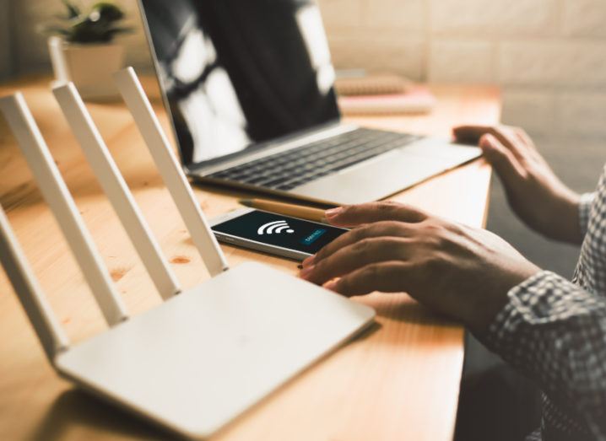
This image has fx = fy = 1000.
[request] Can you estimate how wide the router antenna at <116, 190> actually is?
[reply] 1.5 centimeters
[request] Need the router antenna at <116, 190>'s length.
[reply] 16.4 centimeters
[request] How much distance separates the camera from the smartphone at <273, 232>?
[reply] 83.5 centimeters
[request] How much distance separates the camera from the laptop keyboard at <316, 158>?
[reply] 106.2 centimeters
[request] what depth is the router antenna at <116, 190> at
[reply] 69.7 centimeters
